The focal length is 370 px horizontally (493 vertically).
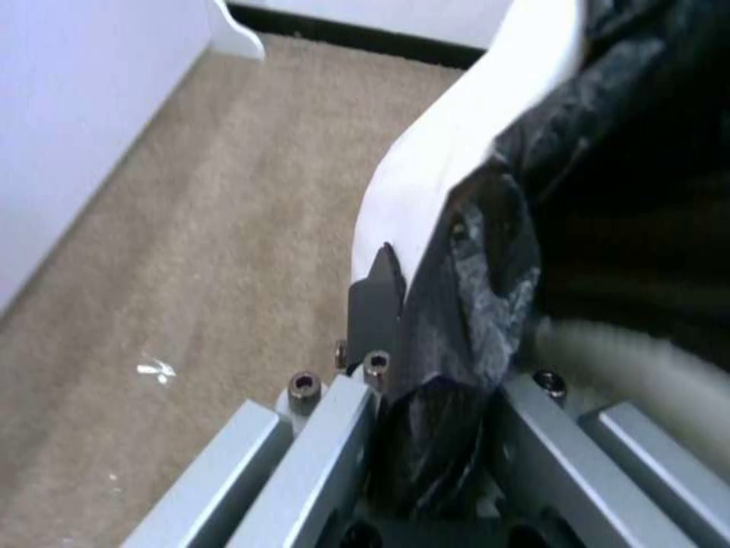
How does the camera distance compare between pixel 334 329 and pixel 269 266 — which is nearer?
pixel 334 329

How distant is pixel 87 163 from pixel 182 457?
419 mm

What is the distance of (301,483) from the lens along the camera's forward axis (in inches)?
3.13

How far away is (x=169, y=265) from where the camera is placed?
606 mm

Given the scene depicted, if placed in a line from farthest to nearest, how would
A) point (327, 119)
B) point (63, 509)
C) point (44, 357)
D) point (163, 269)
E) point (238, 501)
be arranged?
point (327, 119)
point (163, 269)
point (44, 357)
point (63, 509)
point (238, 501)

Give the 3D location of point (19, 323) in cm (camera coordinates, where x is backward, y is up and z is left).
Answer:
(-51.6, -5.3, 48.2)

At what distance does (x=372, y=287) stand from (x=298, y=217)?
0.556 m

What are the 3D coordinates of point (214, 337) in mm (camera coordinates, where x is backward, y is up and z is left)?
(-544, -72, 219)

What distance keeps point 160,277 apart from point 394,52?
0.774 meters

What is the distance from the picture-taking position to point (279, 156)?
2.537 feet

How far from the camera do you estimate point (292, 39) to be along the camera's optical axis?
1047mm

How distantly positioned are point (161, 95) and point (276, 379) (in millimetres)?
569

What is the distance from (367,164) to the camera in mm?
788

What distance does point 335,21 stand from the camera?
3.355 ft

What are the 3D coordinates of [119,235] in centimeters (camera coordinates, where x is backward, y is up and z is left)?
(-62.3, 4.6, 41.3)

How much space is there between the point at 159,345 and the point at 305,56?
71.2 centimetres

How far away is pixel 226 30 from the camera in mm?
945

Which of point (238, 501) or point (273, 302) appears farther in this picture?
point (273, 302)

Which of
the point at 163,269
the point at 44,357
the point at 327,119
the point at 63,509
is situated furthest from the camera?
the point at 327,119

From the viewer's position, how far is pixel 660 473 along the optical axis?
8.3cm

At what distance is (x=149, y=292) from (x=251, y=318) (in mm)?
164

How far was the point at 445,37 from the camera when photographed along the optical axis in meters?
1.019
